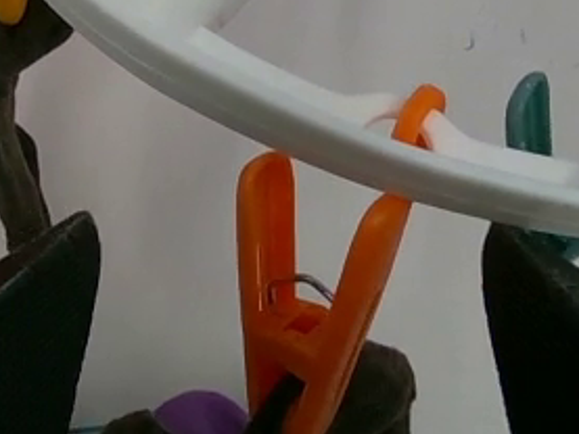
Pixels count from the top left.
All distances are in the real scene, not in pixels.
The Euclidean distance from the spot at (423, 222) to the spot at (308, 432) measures 339 millimeters.
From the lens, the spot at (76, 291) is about 135 millimeters away.
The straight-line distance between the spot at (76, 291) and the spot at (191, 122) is 344 millimeters.
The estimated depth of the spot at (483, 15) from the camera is 546 millimeters.
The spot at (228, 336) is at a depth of 441 millimeters.
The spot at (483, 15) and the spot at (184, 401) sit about 345 millimeters from each other.
